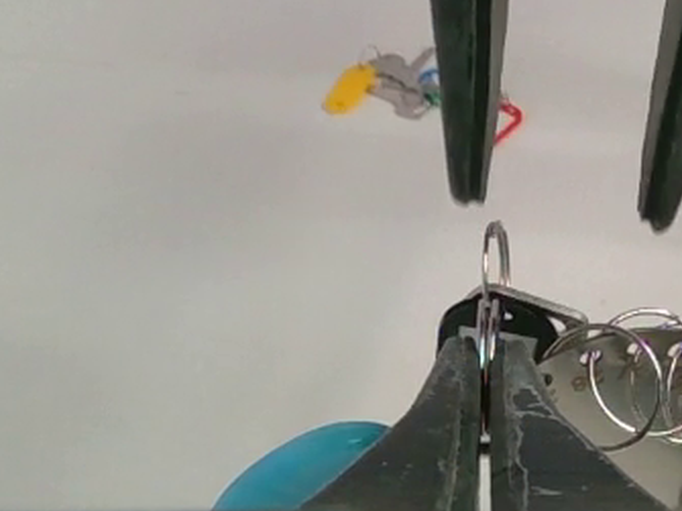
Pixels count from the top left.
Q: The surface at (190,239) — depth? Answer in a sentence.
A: Relative to the camera, the surface at (190,239) sits at a depth of 48.7 centimetres.
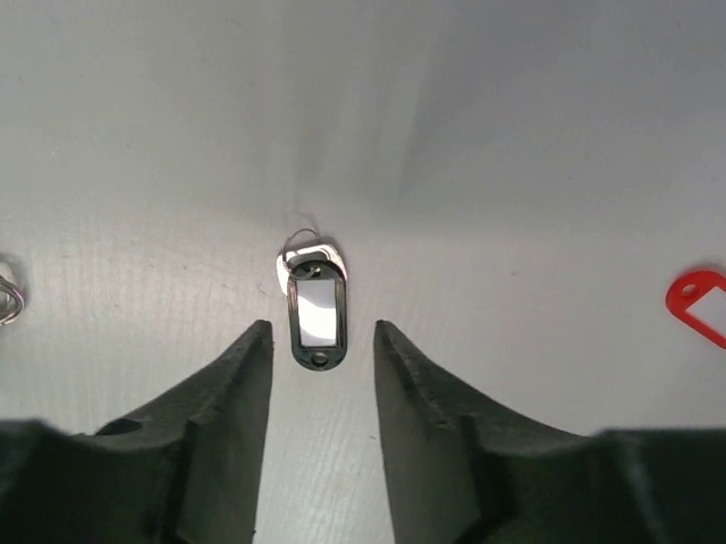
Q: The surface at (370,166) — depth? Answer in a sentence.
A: Relative to the camera, the surface at (370,166) sits at a depth of 16.7 centimetres.
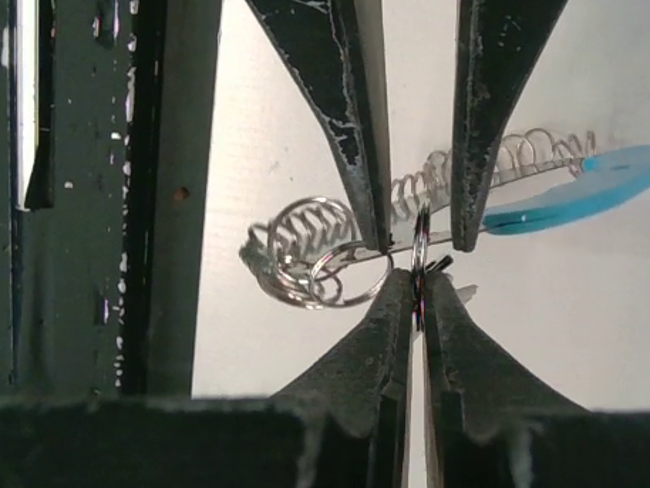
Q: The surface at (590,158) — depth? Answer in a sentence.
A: Relative to the camera, the surface at (590,158) sits at a depth of 27.8 centimetres.
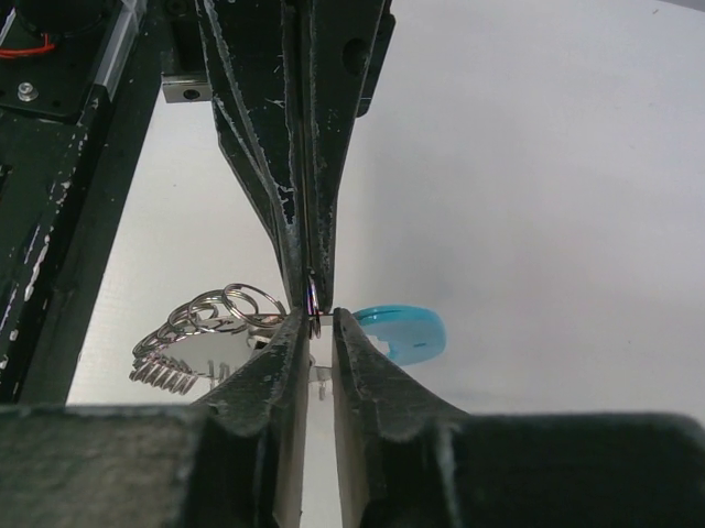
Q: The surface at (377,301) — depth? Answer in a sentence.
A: Relative to the camera, the surface at (377,301) sits at a depth of 35.8 centimetres.
